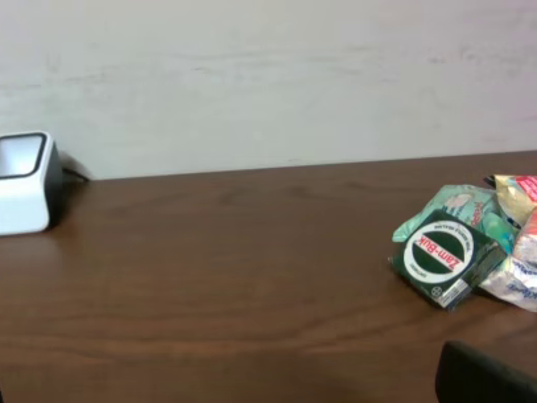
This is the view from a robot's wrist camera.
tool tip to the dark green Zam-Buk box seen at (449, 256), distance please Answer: 30.9 cm from the fingertips.
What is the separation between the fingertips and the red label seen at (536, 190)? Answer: Roughly 40.2 cm.
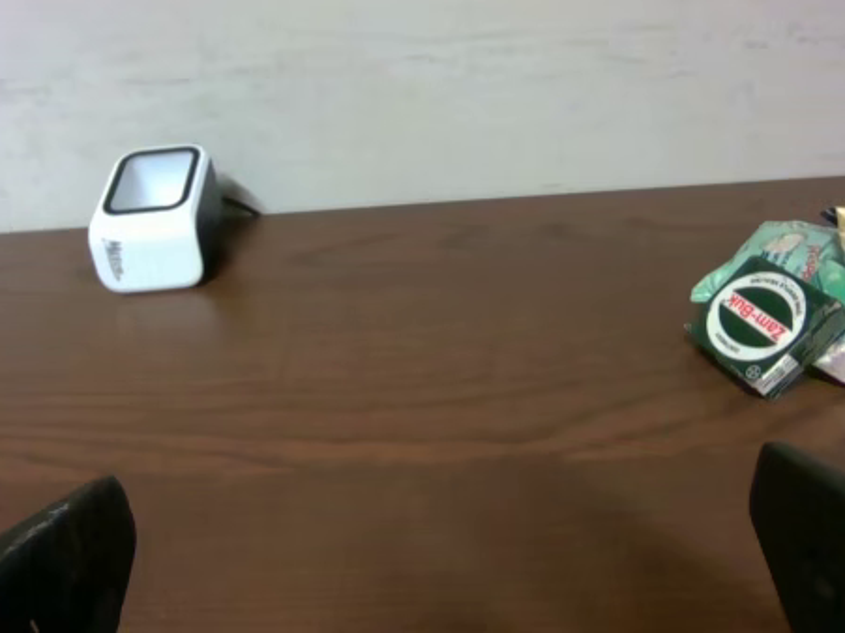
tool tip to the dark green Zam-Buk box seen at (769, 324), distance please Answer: 30.9 cm from the fingertips.
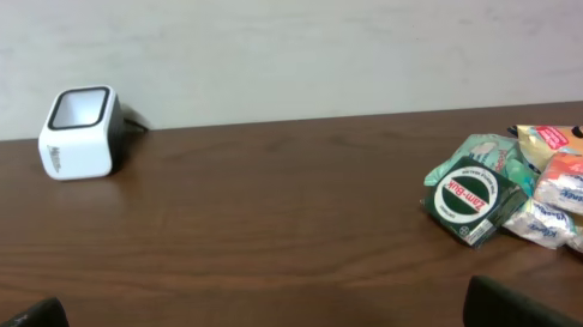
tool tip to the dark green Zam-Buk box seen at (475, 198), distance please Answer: 31.0 cm from the fingertips.
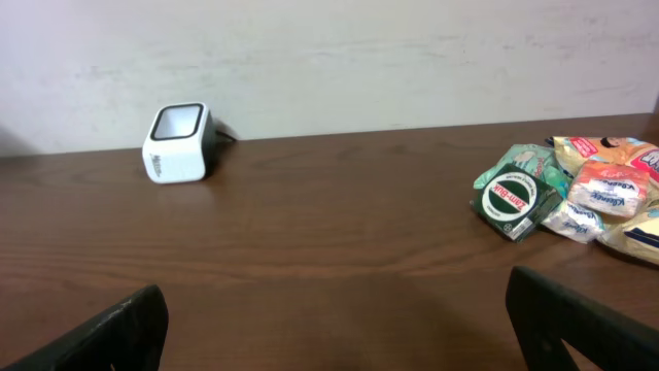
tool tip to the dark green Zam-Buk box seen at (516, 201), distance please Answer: 30.9 cm from the fingertips.
